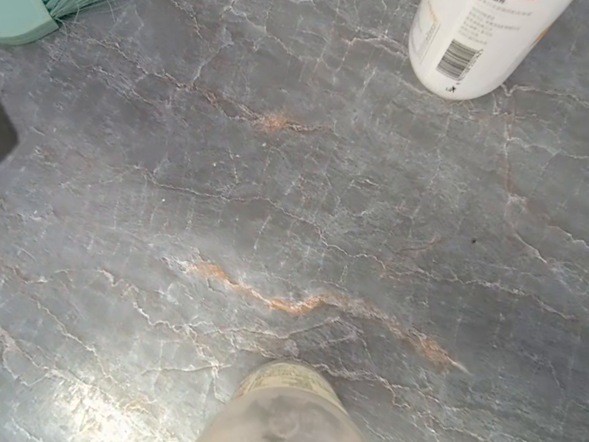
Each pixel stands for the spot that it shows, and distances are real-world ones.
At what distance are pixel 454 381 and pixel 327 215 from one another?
0.118 meters

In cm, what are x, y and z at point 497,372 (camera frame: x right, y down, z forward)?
(11.7, 8.3, 24.4)

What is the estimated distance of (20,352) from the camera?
246 mm

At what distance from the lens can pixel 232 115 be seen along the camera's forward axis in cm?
28.0

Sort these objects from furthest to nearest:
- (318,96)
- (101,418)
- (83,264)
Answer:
(318,96) > (83,264) > (101,418)

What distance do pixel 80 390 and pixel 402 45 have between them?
0.290m

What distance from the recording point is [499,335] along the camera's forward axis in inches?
9.80

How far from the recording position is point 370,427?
23.7 centimetres

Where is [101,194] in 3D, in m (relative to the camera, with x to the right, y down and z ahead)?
(-0.127, -0.016, 0.268)

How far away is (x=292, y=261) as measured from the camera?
0.259 metres

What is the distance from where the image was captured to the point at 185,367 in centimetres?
24.4

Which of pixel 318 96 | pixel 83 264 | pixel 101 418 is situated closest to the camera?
pixel 101 418

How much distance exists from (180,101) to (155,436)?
199 mm

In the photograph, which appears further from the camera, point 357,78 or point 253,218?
point 357,78

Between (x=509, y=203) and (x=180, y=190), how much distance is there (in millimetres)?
205

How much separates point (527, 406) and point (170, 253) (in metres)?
0.227

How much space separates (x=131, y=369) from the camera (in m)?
0.244

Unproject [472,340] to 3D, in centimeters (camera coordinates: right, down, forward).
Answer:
(10.4, 6.6, 24.8)

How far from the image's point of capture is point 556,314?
0.827ft

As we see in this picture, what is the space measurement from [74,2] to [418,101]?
240 millimetres

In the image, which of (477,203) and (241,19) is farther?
(241,19)

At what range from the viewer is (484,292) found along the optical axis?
255 millimetres
